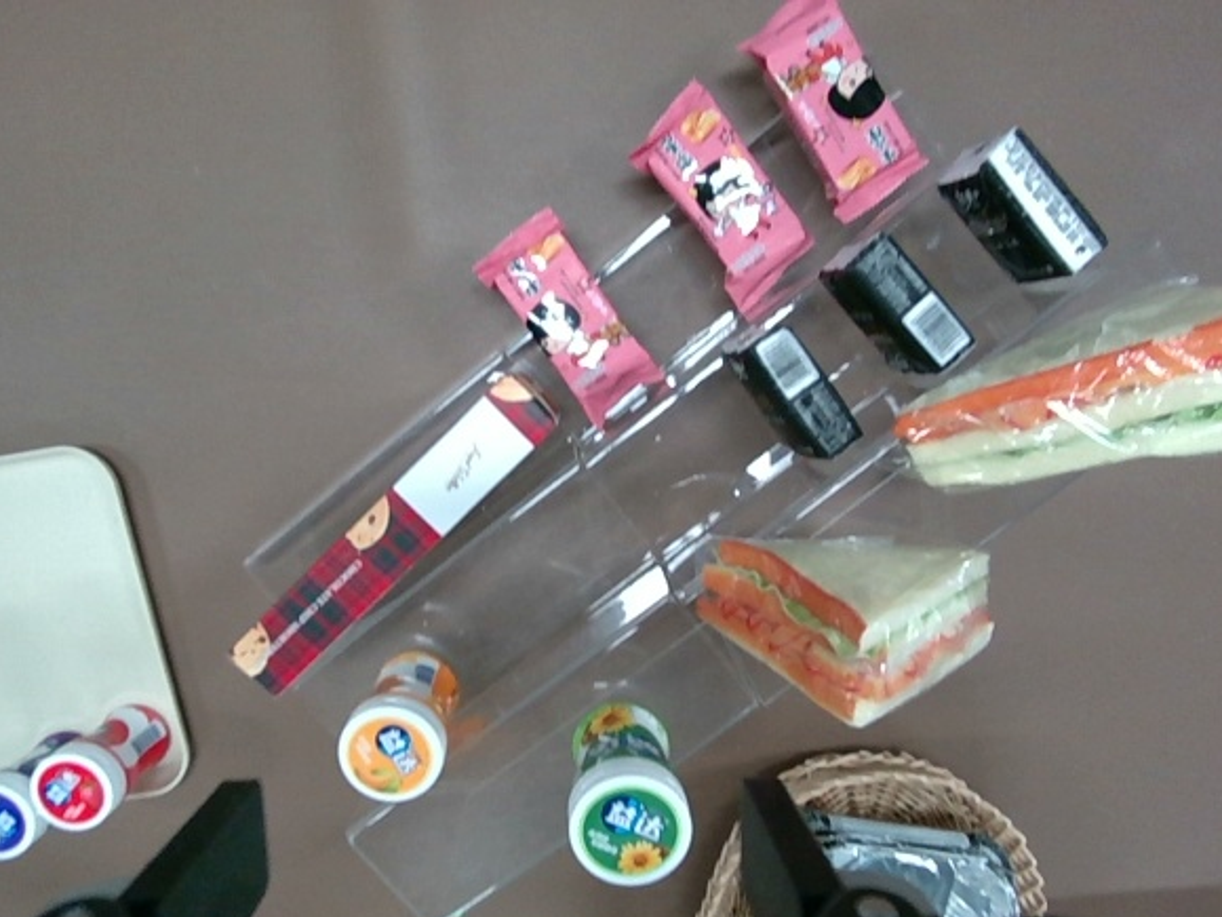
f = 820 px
- Depth reading at the sandwich at (862, 620)? (in mm) A rough figure will do. Format: JSON
- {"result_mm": 314}
- How long would the sandwich at (862, 620) be if I held it up to a ruler? (in mm) A rough figure will do. Format: JSON
- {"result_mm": 140}
